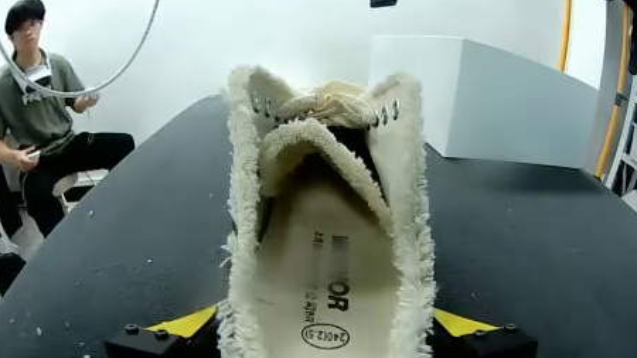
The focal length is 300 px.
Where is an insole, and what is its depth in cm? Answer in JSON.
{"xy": [327, 278], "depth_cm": 12.6}
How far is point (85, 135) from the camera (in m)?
1.017
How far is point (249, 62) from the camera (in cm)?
133.5
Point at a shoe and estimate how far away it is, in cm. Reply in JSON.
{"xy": [327, 310], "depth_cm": 11.1}
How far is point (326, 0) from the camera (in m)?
1.194
